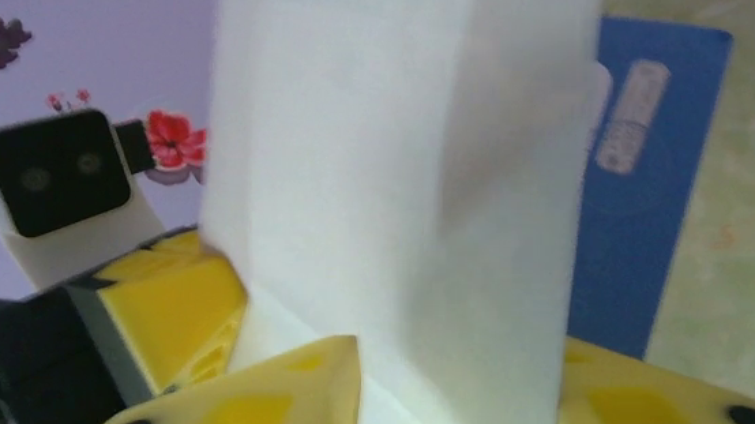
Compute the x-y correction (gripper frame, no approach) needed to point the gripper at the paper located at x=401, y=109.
You'd move 0.6 centimeters left and 4.1 centimeters up.
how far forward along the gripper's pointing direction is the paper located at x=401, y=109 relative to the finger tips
Around 1.5 centimeters forward.
